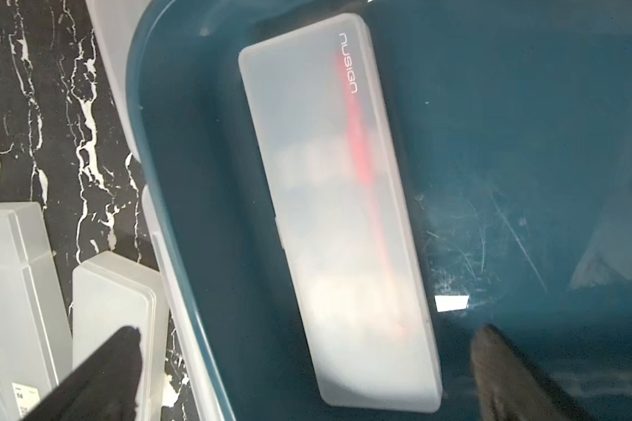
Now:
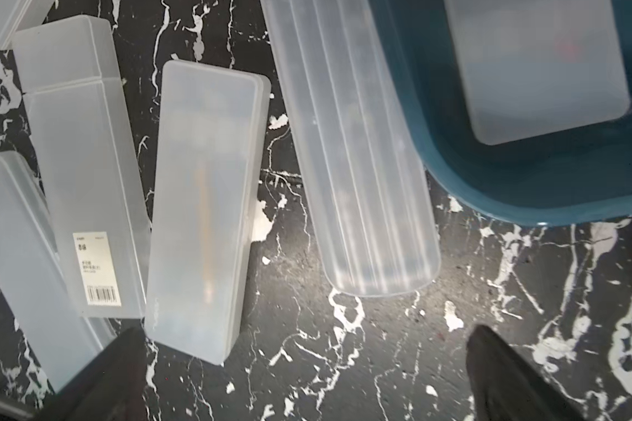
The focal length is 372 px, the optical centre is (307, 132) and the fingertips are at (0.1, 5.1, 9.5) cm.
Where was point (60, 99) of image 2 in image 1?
out of view
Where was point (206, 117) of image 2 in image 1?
[110, 316]
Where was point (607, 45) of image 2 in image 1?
[419, 338]
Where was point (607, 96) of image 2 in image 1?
[420, 390]
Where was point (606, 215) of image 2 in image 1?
out of view
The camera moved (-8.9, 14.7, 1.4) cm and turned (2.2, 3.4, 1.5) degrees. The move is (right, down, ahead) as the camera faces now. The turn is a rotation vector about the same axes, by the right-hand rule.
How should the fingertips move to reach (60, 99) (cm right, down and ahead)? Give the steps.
Same point in image 1: out of view, so can't triangulate
Depth ≈ 26.7 cm
Right of the camera = (x - centre x) × depth / focal length = (60 - 307) × 26.7 / 372 = -17.7 cm
Down from the camera = (y - centre y) × depth / focal length = (99 - 132) × 26.7 / 372 = -2.4 cm
Offset = (right, down, depth) - fingertips = (-17.7, -2.4, 26.7) - (0.1, 5.1, 9.5) = (-17.8, -7.5, 17.2) cm
Between the fingers? no
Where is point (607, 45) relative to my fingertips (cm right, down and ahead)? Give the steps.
Same point in image 1: (419, 338)
Lens distortion: small
Without the rotation = (419, 338) rotated by (-2.2, -3.4, -1.5) degrees = (403, 351)
Disparity in y = 351 - 45 = 306 px
Pixels from centre = 351 - 132 = 219 px
Depth = (focal length × move down - pixels from centre × move ahead) / disparity = (372 × 14.7 - 219 × 1.4) / 306 = (5468.4 - 306.6) / 306 = 5161.8 / 306 = 16.9 cm
Right of the camera ≈ 13.7 cm
Down from the camera ≈ -3.7 cm
Offset = (right, down, depth) - fingertips = (13.7, -3.7, 16.9) - (0.1, 5.1, 9.5) = (13.6, -8.8, 7.4) cm
Between the fingers? no
